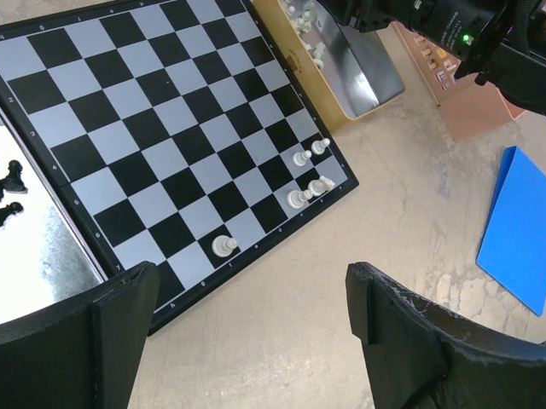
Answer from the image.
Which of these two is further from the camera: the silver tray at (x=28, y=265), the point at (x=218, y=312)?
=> the point at (x=218, y=312)
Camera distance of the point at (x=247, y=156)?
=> The point at (x=247, y=156) sits about 37.6 centimetres away.
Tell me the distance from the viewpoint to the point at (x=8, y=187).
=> Approximately 28.9 centimetres.
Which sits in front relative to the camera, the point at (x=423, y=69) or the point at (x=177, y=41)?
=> Should be the point at (x=177, y=41).
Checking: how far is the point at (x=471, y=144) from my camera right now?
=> It's roughly 57.4 centimetres from the lens.
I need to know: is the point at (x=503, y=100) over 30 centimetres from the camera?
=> yep
